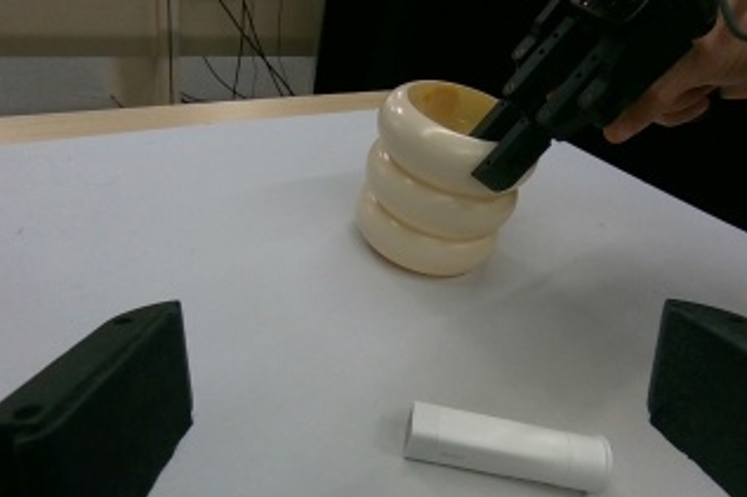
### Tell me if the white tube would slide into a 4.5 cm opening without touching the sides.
yes

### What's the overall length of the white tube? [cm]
roughly 9 cm

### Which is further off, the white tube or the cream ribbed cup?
the cream ribbed cup

